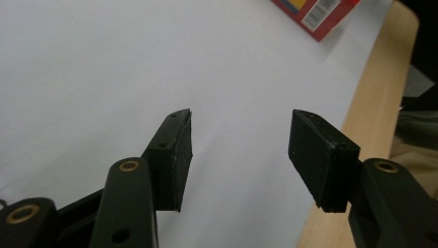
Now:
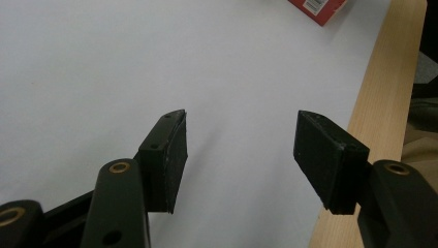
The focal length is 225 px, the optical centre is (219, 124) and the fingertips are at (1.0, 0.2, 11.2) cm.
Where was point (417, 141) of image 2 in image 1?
[404, 155]
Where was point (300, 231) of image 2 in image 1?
[288, 235]
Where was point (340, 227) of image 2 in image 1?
[325, 233]
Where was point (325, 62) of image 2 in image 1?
[320, 77]
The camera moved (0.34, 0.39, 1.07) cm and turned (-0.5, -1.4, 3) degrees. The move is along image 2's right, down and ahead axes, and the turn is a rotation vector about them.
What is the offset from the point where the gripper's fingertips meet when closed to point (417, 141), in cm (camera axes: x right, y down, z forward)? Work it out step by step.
Match in image 1: (404, 155)
Lens distortion: small
Corrected for the turn = (404, 155) rotated by (0.5, 1.4, -3) degrees = (415, 144)
Disparity in y = 144 − 141 = 3 px, too small to triangulate
Depth ≈ 24.8 cm
Right of the camera ≈ 22.2 cm
Down from the camera ≈ 1.9 cm
Offset = (right, down, depth) − fingertips = (22.2, 1.9, 24.8) − (1.0, 0.2, 11.2) = (21.2, 1.7, 13.6) cm
Would closing now pinch that exact spot? no
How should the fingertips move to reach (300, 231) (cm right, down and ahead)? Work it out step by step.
Match in image 1: (288, 235)
Lens distortion: small
Corrected for the turn = (288, 235) rotated by (0.5, 1.4, -3) degrees = (299, 230)
Disparity in x = 299 − 300 = -1 px, too small to triangulate
Depth ≈ 15.7 cm
Right of the camera = (x − centre x) × depth ÷ focal length = (300 − 219) × 15.7 ÷ 225 = 5.7 cm
Down from the camera = (y − centre y) × depth ÷ focal length = (231 − 124) × 15.7 ÷ 225 = 7.5 cm
Offset = (right, down, depth) − fingertips = (5.7, 7.5, 15.7) − (1.0, 0.2, 11.2) = (4.7, 7.3, 4.5) cm
Would closing now pinch that exact spot? no
